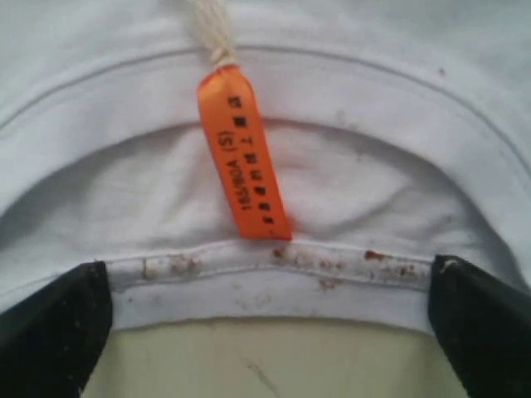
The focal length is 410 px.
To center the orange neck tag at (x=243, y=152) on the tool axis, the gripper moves 6 millimetres to the left and 45 millimetres up.
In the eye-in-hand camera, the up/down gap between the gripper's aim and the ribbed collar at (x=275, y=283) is 1 millimetre up.
